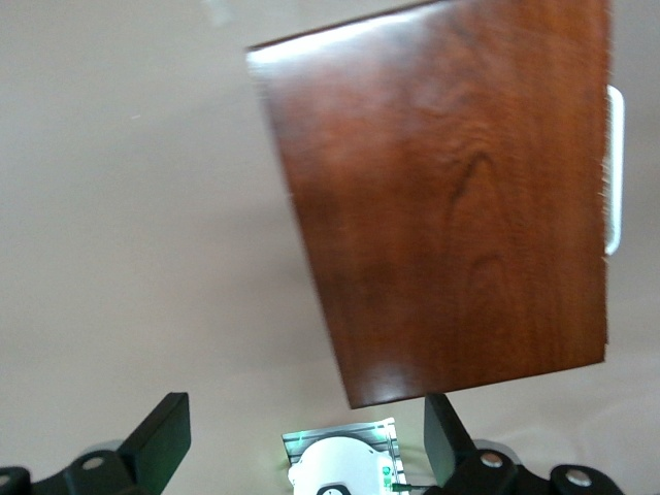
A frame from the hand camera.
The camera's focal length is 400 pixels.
**Question:** Based on this photo, what's the distance between the surface at (430,166) and the surface at (528,349) (cm)? Leave out the unit.
**Answer:** 20.5

**Question:** Based on this photo, what's the distance between the surface at (221,289) and the surface at (455,197) (cm)? Leave out the unit.
**Answer:** 39.1

**Question:** Based on this photo, what's the distance between the surface at (585,307) and the surface at (134,125) (cm)? Leave out the unit.
**Answer:** 55.2

**Question:** Along the viewing direction, how far away is the surface at (455,197) (cm)? Leave out the unit.
**Answer:** 32.7

